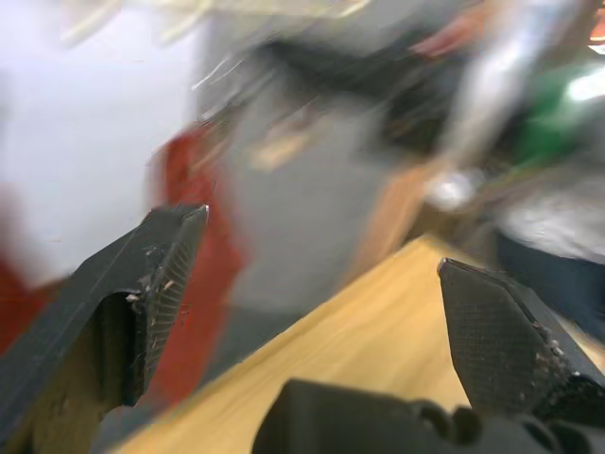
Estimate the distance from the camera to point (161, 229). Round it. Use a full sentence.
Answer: The camera is separated from point (161, 229) by 7 centimetres.
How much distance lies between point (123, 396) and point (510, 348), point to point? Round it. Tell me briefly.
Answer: Straight-line distance, point (123, 396) to point (510, 348): 7 centimetres.
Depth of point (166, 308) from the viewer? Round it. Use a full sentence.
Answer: Point (166, 308) lies at roughly 7 centimetres from the camera.
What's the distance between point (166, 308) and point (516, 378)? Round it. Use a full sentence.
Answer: As the crow flies, point (166, 308) to point (516, 378) is 7 centimetres.
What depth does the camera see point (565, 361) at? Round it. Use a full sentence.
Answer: As far as I can tell, point (565, 361) is 6 centimetres from the camera.
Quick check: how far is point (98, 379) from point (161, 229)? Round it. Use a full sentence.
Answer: Going straight from point (98, 379) to point (161, 229) covers 3 centimetres.
